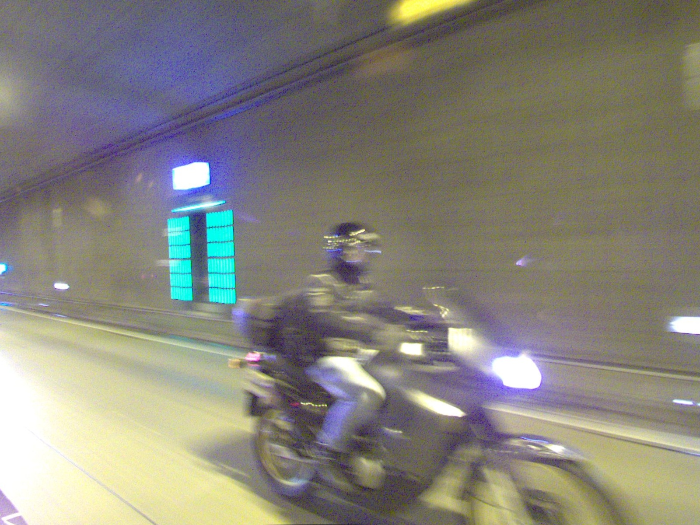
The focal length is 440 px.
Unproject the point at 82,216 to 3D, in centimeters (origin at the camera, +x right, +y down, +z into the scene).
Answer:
(-959, -162, 1508)

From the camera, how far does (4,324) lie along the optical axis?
420 inches

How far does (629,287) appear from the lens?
5384mm

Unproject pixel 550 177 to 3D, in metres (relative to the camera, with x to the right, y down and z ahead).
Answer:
(2.59, -1.07, 5.84)

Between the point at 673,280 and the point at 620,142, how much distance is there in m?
1.66

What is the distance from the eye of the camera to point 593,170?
5.59 metres

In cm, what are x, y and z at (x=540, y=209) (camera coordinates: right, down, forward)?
(249, -68, 591)

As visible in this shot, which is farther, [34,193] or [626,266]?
[34,193]

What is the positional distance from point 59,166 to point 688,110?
17.8 meters

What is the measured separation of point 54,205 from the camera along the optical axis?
16914mm

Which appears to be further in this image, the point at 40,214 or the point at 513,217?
the point at 40,214

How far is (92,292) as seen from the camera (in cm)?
1494

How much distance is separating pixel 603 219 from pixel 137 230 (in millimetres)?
11716

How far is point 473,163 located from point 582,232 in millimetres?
1697

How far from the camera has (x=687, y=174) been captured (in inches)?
198

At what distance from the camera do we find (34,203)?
18.4 m

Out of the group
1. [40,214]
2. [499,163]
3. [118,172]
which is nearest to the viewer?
[499,163]

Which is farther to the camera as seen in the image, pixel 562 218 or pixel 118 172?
pixel 118 172

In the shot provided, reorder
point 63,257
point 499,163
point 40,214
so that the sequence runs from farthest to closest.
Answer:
point 40,214
point 63,257
point 499,163

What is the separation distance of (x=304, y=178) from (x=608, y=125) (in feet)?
16.2

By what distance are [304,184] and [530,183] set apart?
13.5 ft

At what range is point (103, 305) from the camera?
13.8m

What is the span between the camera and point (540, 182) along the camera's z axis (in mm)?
5929
